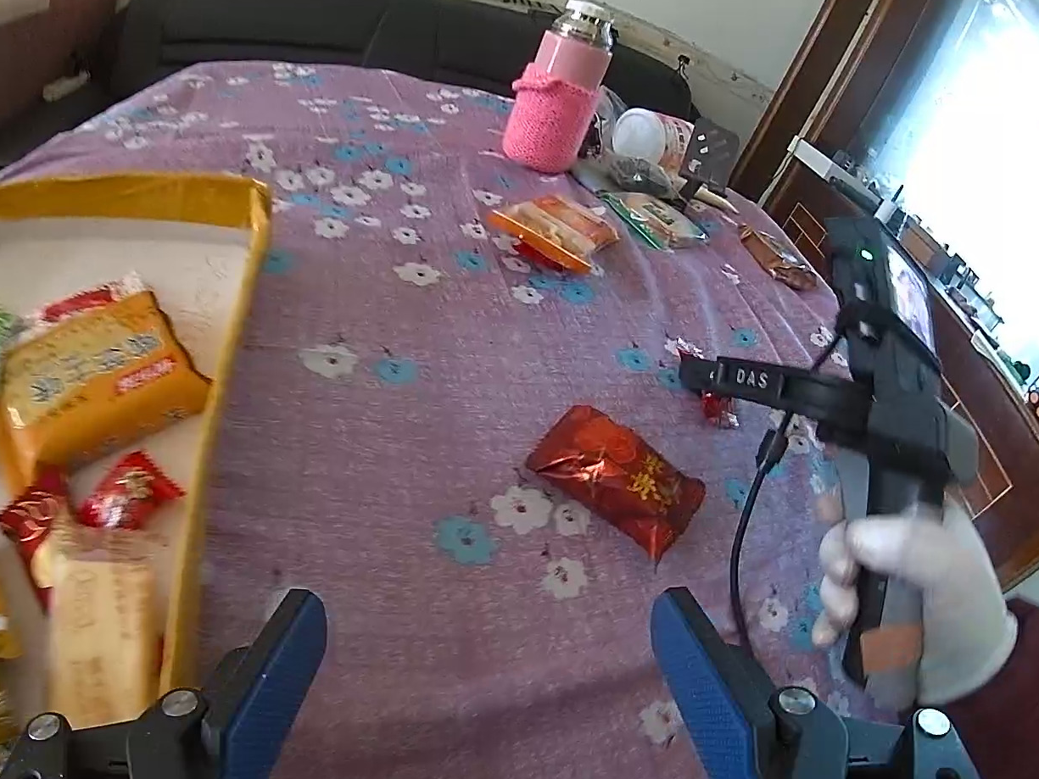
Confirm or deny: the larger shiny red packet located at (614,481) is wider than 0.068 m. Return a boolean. false
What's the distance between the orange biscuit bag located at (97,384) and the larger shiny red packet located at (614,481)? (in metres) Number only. 0.215
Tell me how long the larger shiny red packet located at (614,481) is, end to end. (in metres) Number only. 0.075
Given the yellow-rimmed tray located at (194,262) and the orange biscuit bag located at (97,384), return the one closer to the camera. orange biscuit bag
